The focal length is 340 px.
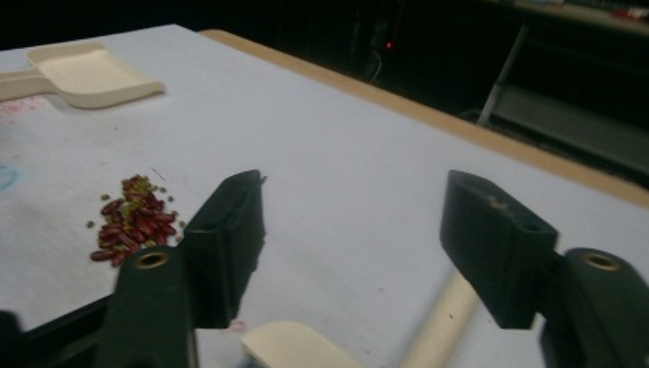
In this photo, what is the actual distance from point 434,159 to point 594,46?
1373mm

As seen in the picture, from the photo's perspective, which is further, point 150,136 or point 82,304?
point 150,136

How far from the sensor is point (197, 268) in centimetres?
7.1

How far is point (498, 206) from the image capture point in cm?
7.9

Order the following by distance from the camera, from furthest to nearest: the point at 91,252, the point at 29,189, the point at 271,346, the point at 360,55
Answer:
1. the point at 360,55
2. the point at 29,189
3. the point at 91,252
4. the point at 271,346

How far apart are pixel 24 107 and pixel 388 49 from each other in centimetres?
184.8

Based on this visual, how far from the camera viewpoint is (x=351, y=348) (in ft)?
0.66

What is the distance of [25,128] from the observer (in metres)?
0.34

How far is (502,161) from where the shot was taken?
39.5cm

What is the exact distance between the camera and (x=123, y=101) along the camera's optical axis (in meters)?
0.39

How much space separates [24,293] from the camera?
204mm

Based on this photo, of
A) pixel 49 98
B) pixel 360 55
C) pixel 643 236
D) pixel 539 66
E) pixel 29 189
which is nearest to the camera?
pixel 29 189

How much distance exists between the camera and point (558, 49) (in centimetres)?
128.0

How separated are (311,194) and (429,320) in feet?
0.47

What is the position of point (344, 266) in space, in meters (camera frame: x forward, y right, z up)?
(0.248, 0.015, -0.060)

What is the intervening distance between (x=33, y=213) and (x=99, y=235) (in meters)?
0.06

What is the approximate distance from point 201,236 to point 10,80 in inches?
17.65

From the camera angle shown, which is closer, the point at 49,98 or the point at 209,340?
the point at 209,340

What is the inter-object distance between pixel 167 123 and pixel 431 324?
12.86 inches

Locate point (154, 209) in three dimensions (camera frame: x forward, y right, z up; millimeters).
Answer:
(267, -133, -20)

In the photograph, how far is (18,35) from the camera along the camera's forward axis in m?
0.79

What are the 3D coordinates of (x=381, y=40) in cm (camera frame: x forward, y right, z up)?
(192.0, 31.8, 80.9)

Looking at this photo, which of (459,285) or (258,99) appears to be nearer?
(459,285)
